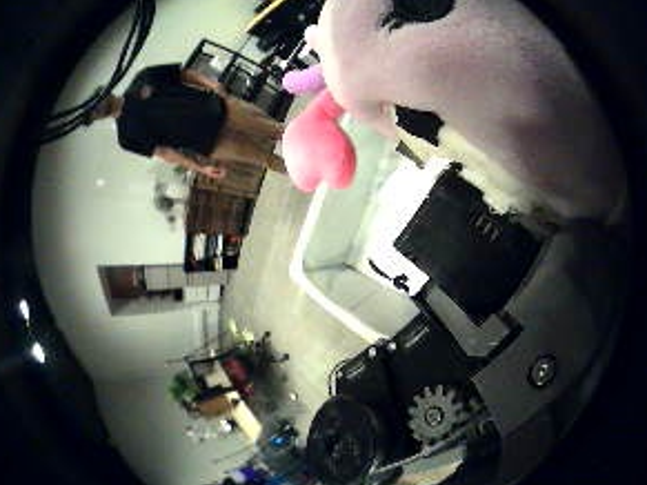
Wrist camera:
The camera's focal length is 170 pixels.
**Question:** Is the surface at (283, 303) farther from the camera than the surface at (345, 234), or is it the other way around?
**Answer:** The surface at (283, 303)

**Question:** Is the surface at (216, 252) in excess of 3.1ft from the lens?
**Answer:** Yes

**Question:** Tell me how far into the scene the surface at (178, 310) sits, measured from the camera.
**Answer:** About 7.6ft

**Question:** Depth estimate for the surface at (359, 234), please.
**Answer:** About 1.2ft

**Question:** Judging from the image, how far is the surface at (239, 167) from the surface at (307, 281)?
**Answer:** About 6.6ft

